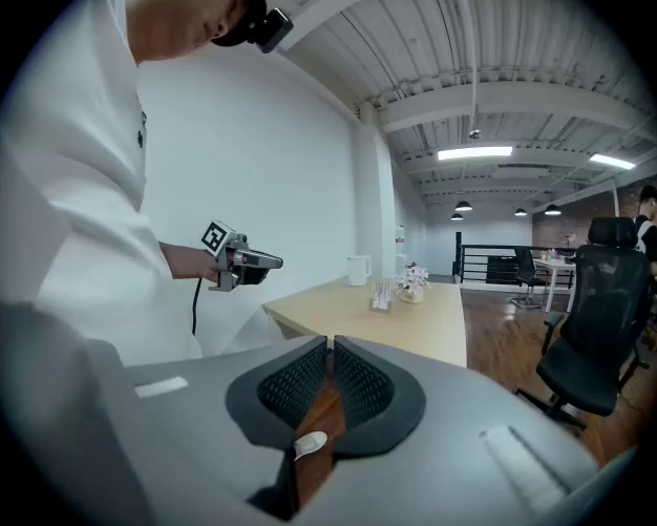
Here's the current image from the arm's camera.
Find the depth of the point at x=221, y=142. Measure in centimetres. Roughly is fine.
68
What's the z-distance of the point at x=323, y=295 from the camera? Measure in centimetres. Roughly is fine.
105
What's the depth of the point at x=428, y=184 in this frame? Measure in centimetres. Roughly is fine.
444
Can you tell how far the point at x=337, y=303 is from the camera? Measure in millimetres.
894
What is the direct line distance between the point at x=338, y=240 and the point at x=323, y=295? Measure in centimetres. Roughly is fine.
64
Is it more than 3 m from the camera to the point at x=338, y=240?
No
